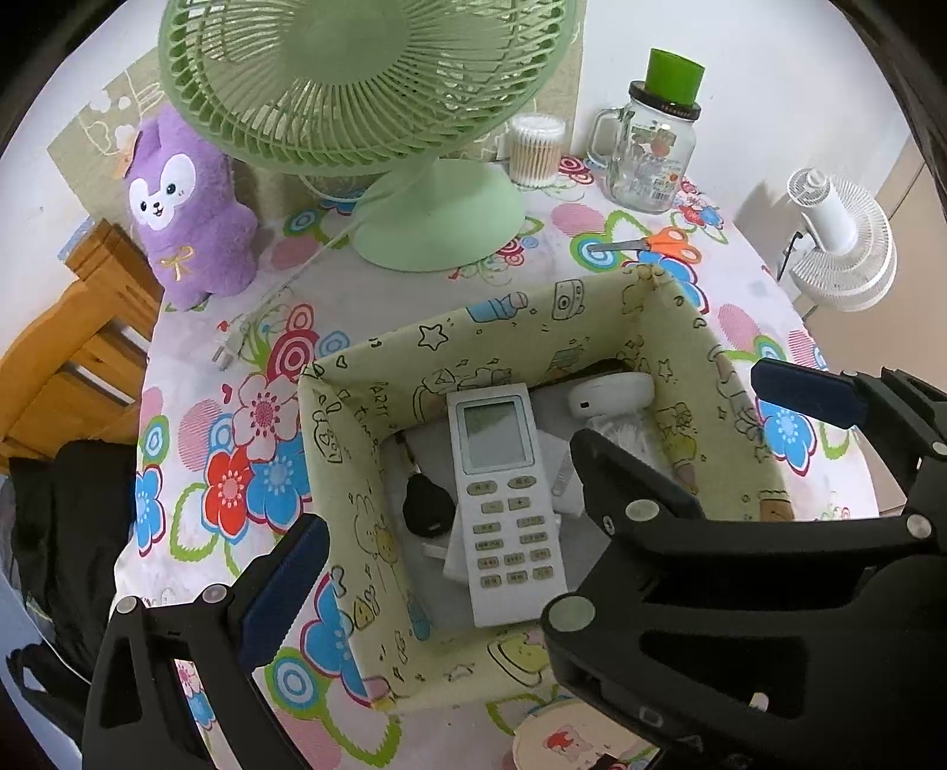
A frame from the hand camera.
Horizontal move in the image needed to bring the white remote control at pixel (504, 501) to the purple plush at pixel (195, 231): left.
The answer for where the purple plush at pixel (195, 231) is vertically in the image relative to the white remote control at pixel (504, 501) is up.
